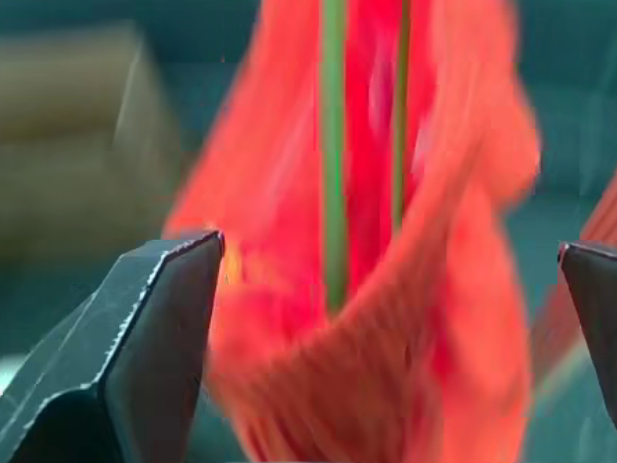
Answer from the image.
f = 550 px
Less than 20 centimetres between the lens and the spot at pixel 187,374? yes
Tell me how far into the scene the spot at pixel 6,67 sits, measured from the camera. 86.8 centimetres
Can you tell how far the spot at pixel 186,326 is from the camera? 8.3 centimetres
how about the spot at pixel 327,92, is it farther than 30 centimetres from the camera no
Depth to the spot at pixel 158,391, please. 7.3 centimetres
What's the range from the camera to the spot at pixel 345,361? 11.9 centimetres
